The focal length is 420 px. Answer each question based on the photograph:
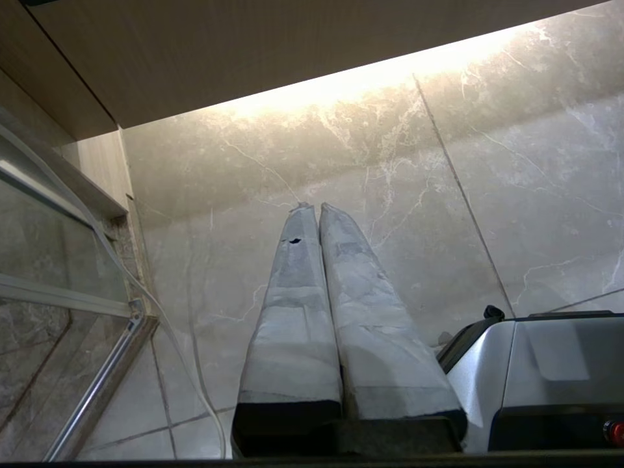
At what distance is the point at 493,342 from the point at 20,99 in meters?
0.551

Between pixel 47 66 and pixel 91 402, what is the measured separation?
0.462 meters

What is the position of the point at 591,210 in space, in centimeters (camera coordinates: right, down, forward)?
(49.0, -4.1, 77.9)

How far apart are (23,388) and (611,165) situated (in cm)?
105.6

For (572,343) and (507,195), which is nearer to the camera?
(572,343)

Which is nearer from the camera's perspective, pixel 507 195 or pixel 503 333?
pixel 503 333

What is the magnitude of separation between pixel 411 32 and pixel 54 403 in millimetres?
720

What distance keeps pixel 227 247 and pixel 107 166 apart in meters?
0.230

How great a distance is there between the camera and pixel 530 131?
81.5cm

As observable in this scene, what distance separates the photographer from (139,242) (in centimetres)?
68.6

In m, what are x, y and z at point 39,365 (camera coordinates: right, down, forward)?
(-0.412, 0.200, 0.605)

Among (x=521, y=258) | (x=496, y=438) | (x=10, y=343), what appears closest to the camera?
(x=496, y=438)

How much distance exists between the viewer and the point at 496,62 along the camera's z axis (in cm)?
85.2

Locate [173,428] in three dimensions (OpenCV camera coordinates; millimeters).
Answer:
(-216, 304, 636)

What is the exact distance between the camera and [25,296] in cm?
36.4

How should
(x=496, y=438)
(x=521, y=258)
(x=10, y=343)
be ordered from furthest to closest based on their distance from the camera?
(x=521, y=258), (x=10, y=343), (x=496, y=438)

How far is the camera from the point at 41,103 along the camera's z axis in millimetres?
442

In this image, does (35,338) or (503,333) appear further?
(35,338)

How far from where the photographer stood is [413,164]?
0.785 meters

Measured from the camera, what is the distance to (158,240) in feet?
2.356

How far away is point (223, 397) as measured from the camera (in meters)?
0.654

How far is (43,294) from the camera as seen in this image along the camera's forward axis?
39.2 centimetres

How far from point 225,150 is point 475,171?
1.496ft
